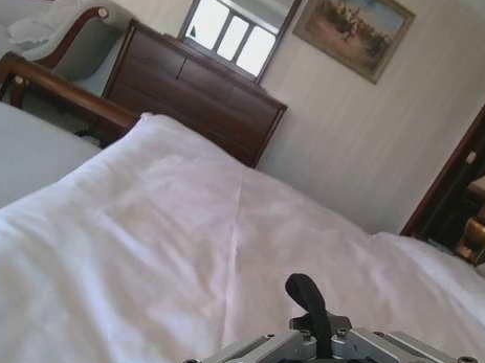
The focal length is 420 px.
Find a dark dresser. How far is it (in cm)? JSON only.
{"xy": [160, 76], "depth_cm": 274.4}
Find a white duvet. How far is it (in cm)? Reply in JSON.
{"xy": [153, 259], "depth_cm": 54.5}
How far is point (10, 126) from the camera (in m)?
1.167
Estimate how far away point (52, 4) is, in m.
2.704
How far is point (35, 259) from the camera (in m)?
0.419
